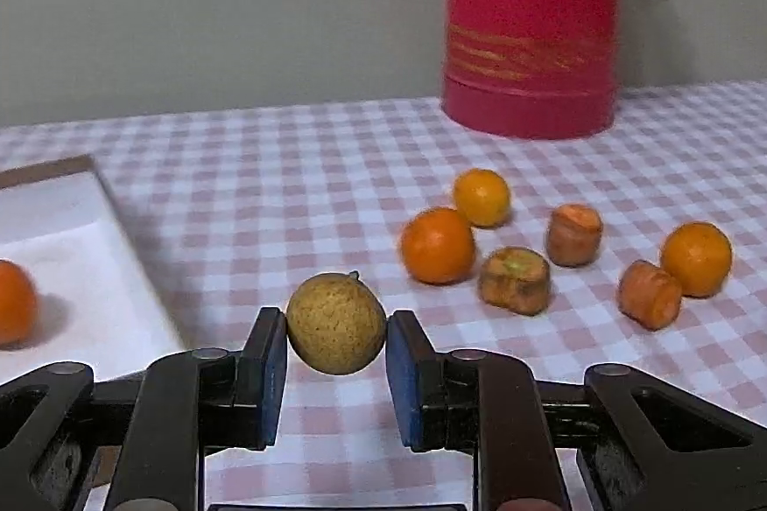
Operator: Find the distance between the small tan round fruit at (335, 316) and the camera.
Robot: around 5.6 in
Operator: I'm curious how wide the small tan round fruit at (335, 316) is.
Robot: around 0.9 in
